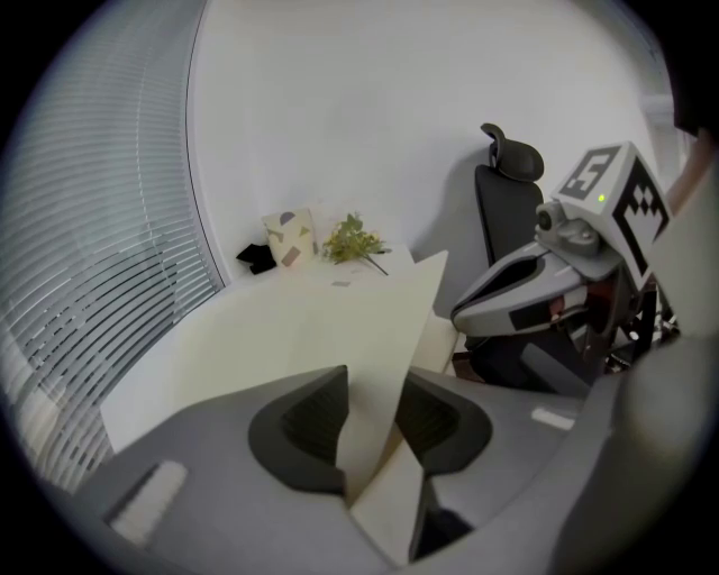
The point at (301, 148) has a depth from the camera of 50.6 cm.
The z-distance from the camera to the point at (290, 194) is 59.3 cm.
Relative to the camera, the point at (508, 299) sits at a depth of 9.7 cm.
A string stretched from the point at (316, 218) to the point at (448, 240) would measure 52.7 cm.
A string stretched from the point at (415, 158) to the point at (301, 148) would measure 41.4 cm.
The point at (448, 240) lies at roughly 60.6 cm from the camera.
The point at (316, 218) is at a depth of 62.7 cm.
